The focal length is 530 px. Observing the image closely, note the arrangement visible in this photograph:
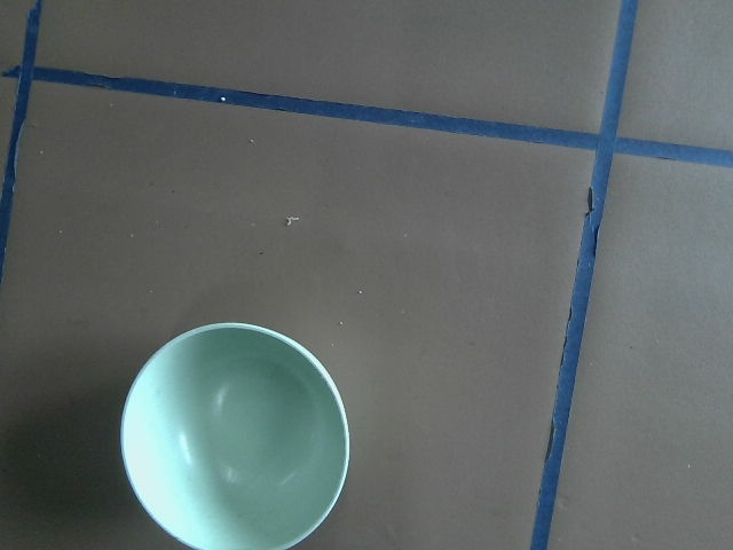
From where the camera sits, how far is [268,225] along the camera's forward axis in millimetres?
357

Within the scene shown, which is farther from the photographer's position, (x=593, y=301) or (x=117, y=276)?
(x=117, y=276)

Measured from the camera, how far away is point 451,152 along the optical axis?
343 millimetres

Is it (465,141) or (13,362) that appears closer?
(465,141)

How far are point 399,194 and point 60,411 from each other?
11.13 inches

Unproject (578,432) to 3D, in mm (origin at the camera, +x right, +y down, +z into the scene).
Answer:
(133, 101, 335)

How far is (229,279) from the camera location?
361 millimetres

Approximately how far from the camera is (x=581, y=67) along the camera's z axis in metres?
0.333

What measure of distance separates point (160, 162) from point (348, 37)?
0.153 m

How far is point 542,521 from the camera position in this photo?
337 millimetres

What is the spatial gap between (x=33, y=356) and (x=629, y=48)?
45.0 centimetres

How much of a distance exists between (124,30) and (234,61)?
0.083 meters

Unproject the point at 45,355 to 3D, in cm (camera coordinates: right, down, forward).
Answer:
(-22.9, 5.9, 37.5)

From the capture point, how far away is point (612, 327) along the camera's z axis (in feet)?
1.090

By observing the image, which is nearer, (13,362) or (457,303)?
(457,303)

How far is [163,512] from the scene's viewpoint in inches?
12.20

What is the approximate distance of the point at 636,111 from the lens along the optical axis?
33.0 cm

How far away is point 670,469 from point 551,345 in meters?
0.105

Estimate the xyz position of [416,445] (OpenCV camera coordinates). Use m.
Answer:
(0.032, 0.112, 0.347)

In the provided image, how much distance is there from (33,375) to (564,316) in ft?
1.204

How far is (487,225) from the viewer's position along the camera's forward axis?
340 millimetres
